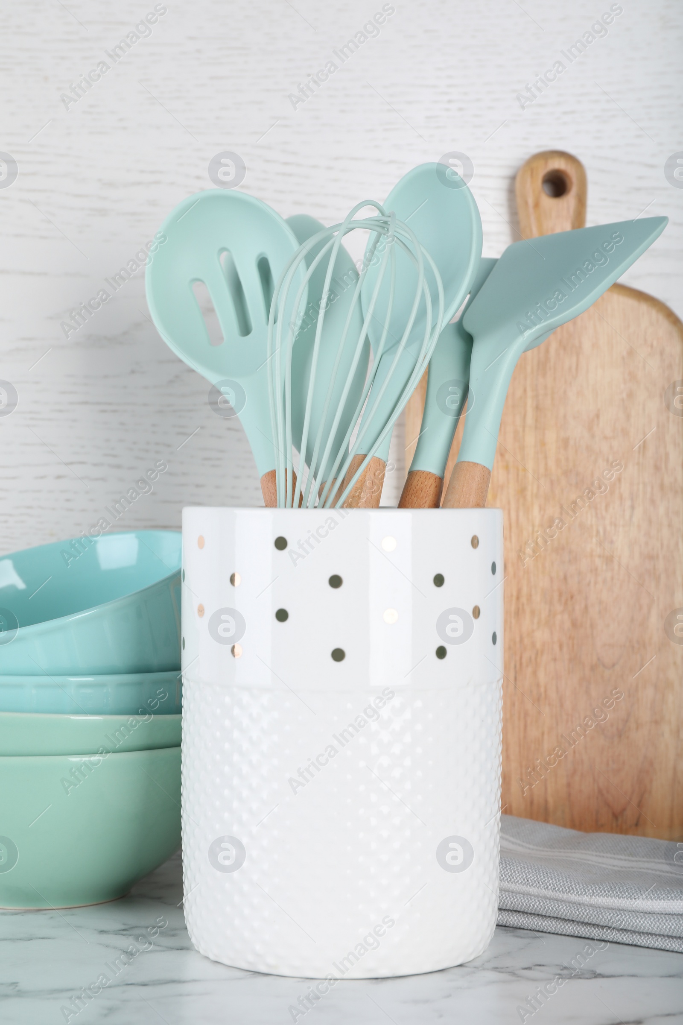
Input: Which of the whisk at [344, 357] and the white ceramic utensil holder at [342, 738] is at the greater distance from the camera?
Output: whisk
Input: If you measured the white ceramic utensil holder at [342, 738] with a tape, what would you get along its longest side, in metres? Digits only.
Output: 0.163
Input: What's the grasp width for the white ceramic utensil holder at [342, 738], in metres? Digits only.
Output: 0.109
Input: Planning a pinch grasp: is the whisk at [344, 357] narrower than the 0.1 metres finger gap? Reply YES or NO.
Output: YES
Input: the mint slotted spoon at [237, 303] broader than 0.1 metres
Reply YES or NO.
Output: NO
